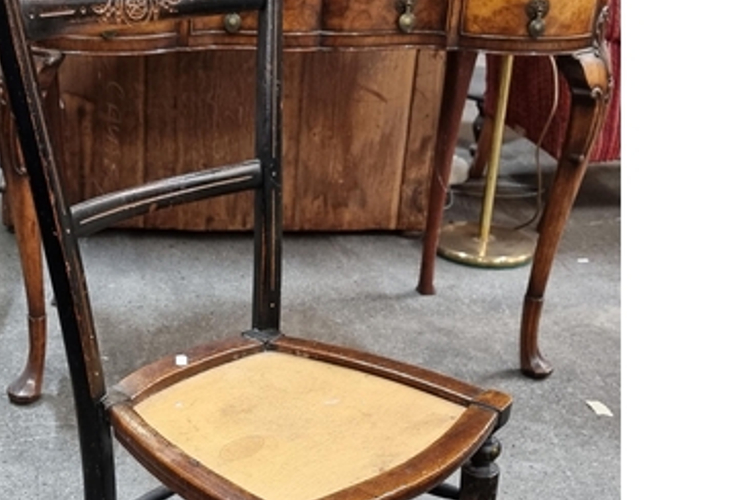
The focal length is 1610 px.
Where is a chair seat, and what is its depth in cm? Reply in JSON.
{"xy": [300, 431], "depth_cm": 155.3}
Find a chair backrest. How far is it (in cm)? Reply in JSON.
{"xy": [134, 201], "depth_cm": 160.0}
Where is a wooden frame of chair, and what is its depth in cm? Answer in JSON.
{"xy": [267, 394], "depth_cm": 161.8}
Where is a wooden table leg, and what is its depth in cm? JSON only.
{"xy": [21, 214], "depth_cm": 224.1}
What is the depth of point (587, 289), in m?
2.869
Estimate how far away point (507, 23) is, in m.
2.189
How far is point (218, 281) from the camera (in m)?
2.839
